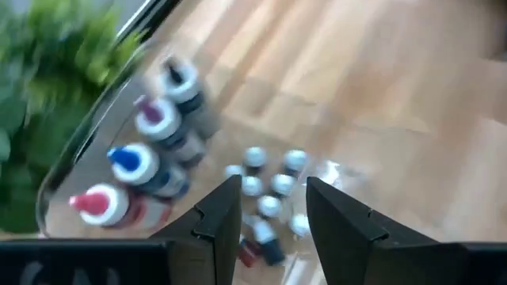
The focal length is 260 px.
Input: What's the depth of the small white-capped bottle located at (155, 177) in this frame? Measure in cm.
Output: About 19.4 centimeters.
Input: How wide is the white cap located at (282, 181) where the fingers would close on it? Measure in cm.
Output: About 2.0 centimeters.
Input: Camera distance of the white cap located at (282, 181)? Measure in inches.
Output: About 8.9 inches.
